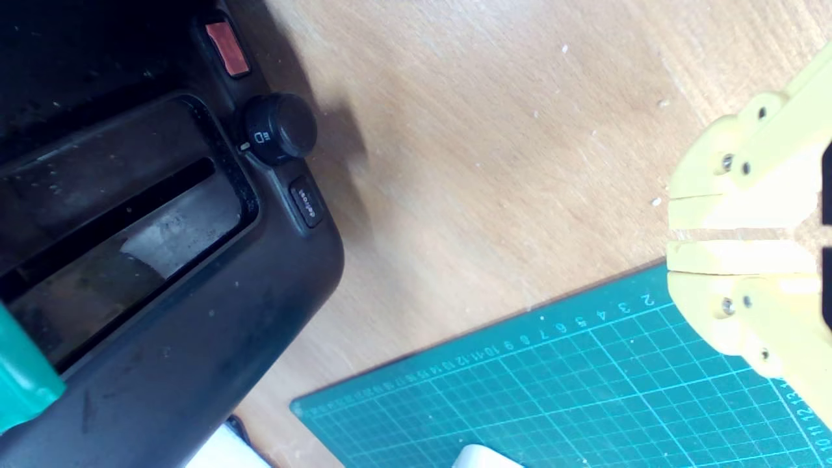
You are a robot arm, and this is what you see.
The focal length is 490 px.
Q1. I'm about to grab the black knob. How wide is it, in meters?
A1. Roughly 0.038 metres.

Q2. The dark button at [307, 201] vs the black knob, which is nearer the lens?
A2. The black knob is closer.

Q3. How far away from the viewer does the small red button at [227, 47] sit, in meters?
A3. Close to 0.254 metres.

